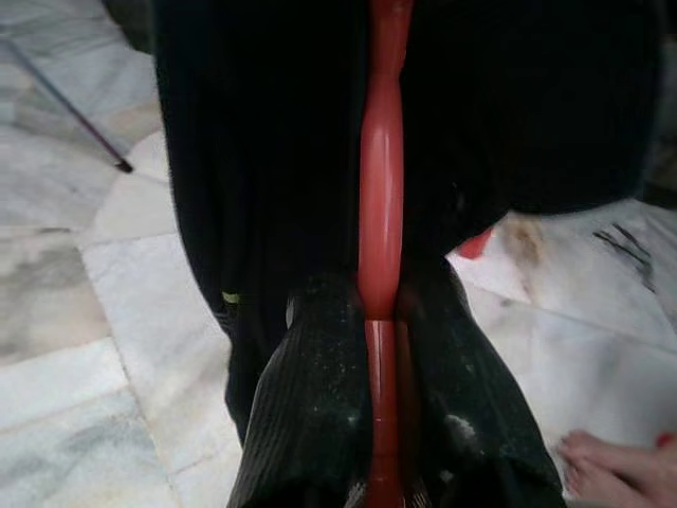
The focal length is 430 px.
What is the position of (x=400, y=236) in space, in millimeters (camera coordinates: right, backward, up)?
(12, -87, 3)

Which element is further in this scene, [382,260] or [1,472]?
[1,472]

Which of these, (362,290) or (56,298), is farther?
(56,298)

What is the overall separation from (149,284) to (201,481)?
404 millimetres

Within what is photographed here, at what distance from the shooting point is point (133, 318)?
86.1cm

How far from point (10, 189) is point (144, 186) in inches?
11.56

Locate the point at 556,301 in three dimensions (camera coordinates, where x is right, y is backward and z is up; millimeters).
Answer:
(528, -1039, -116)

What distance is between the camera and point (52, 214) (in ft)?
3.152

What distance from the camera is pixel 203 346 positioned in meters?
0.848

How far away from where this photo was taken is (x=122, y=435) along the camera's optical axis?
0.751 m

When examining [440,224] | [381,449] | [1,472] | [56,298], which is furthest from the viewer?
[56,298]

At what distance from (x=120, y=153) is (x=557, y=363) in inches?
45.56

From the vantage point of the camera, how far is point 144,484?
2.351 feet

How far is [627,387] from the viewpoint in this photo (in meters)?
0.929

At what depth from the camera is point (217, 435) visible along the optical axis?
77.2cm

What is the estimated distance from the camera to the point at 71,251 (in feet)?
3.019

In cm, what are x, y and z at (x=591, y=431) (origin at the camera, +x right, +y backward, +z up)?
(51.5, -87.1, -36.6)

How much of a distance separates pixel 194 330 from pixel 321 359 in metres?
0.865

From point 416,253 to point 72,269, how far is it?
998 mm

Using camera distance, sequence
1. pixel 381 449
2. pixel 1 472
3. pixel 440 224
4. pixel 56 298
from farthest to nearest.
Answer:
1. pixel 56 298
2. pixel 1 472
3. pixel 440 224
4. pixel 381 449

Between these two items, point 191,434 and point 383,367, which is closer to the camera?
point 383,367

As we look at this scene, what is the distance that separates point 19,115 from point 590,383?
5.011 ft

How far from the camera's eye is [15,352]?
31.64 inches
